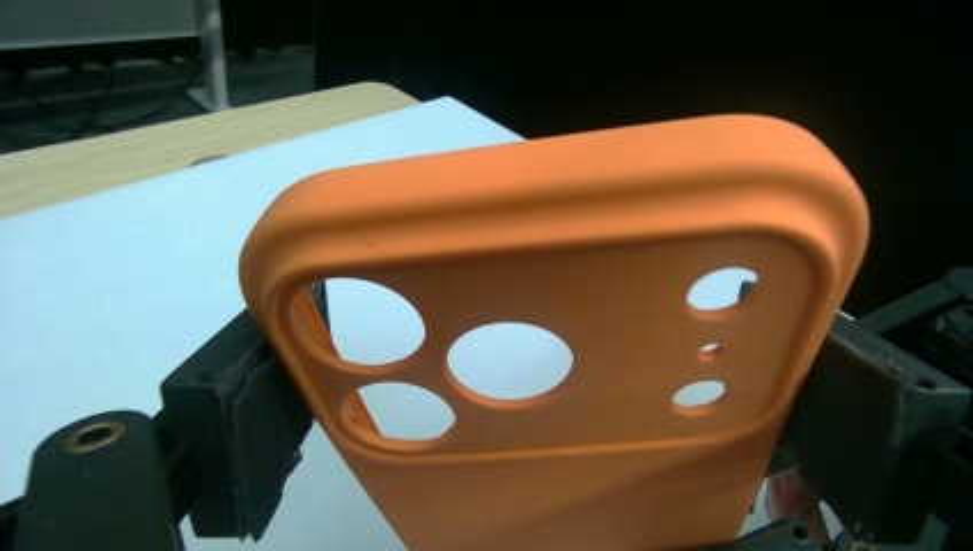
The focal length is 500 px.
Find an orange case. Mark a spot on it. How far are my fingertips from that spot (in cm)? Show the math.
Where the fingertips would meet: pixel (528, 308), depth ≈ 11.4 cm
Orange case: pixel (563, 233), depth ≈ 5.4 cm
Ahead = object depth - fingertip depth = 5.4 - 11.4 = -6.0 cm
Right of the fingertips ≈ -0.1 cm
Down from the fingertips ≈ -1.2 cm
Straight-line distance = sqrt(ahead^2 + right^2 + down^2) = sqrt((-6.0)^2 + (-0.1)^2 + (-1.2)^2) = 6.1 cm
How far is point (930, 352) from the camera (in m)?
0.133
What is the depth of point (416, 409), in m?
0.242
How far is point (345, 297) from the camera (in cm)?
28.4
